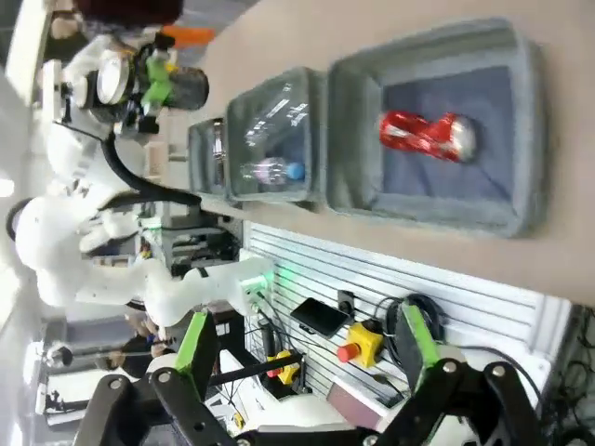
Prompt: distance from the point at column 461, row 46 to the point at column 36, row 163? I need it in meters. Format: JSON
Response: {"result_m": 5.700}

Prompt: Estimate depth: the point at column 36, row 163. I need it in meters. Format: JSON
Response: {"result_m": 4.046}

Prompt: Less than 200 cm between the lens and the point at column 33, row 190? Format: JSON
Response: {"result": false}

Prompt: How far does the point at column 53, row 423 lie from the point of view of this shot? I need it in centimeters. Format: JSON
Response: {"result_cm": 236.4}

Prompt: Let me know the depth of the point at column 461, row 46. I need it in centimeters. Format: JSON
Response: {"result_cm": 32.0}

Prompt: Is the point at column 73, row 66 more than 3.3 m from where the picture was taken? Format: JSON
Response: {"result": false}

